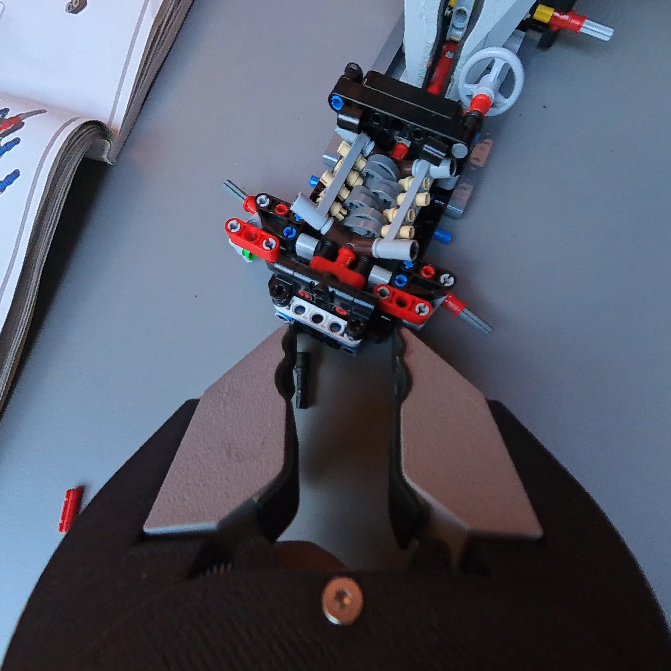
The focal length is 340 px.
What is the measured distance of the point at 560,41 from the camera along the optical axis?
0.665 feet

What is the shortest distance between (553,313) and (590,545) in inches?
4.92

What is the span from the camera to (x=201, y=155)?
0.183 meters

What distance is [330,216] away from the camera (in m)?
0.138

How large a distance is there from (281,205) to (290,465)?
0.107 m

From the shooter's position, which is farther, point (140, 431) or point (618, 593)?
point (140, 431)

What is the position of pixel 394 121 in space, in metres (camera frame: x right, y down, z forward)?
(0.022, -0.079, 0.134)

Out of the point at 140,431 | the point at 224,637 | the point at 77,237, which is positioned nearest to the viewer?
the point at 224,637

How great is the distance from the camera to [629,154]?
18.1 cm

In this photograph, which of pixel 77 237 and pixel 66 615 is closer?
pixel 66 615

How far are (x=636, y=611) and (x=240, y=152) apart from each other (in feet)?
0.696

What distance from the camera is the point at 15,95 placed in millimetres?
186

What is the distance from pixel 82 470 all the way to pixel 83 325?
6.3 centimetres

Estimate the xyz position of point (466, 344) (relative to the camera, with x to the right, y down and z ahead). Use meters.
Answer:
(0.059, 0.005, 0.154)

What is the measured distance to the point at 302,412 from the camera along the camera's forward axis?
0.479ft

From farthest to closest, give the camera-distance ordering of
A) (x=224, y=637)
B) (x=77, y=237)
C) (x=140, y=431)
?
(x=77, y=237), (x=140, y=431), (x=224, y=637)

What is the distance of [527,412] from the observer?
0.145 m

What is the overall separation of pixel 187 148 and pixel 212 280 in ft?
0.242

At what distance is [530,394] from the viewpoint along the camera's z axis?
0.482ft

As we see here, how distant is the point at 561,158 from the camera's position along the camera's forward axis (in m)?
0.181

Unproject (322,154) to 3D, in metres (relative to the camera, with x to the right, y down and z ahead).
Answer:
(-0.006, -0.091, 0.183)

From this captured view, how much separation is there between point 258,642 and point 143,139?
8.56 inches
